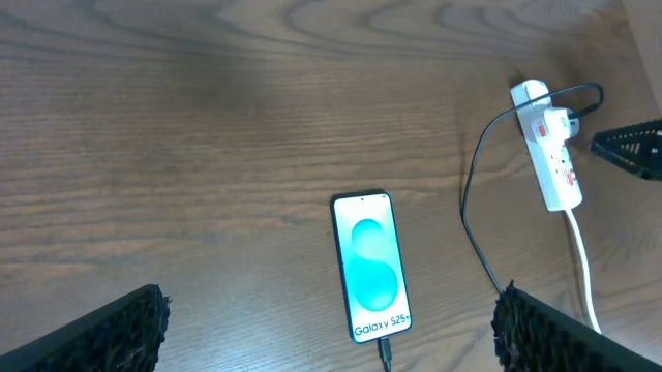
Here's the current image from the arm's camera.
**If the image is given a quarter turn clockwise, would the phone end up below or above the white adapter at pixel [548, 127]?**
above

**If the picture were rotated 90 degrees to the right, would the phone sit above or below the white adapter?**
above

